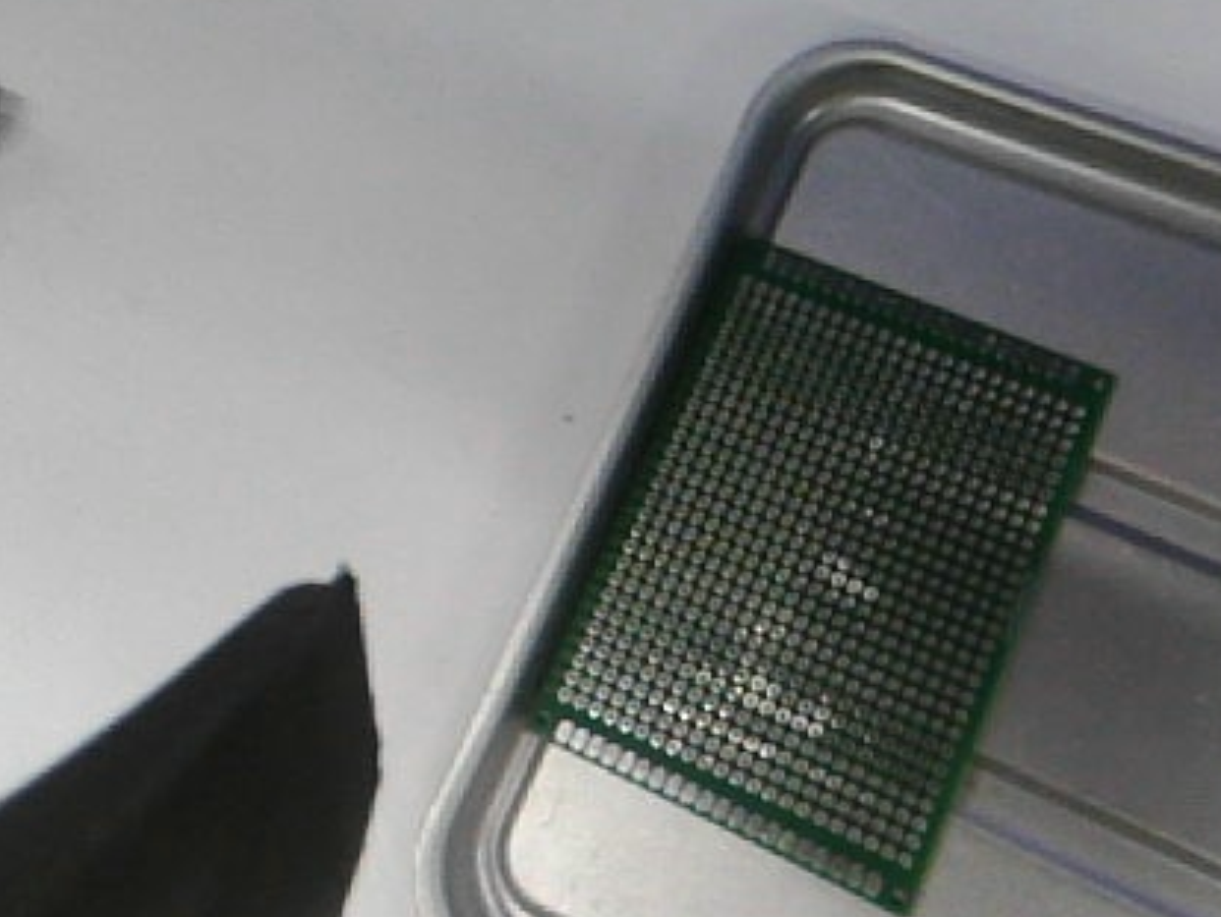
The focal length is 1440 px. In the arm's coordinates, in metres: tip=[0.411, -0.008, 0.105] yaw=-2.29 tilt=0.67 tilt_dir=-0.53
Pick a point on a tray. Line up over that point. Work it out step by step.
Tray: pixel (1080, 163)
Where the gripper would land: (895, 688)
Error right in the image ≈ 0.030 m
Error up in the image ≈ 0.072 m
Image right, in the arm's axes = (cos(yaw), sin(yaw)) = (cos(-2.29), sin(-2.29)) = (-0.659, -0.752)
Image up, in the arm's axes = (-sin(yaw), cos(yaw)) = (0.752, -0.659)
Move = error right · image right + error up · image up = 0.030 · (-0.659, -0.752) + 0.072 · (0.752, -0.659) = (0.034, -0.070) m
Goal = tip + move = (0.411, -0.008) + (0.034, -0.070) = (0.445, -0.078) m
Distance to move = √(0.034² + (-0.070)²) = 0.078 m
Lined up already (within 0.02 m)? 0.078 ≥ 0.02, so no
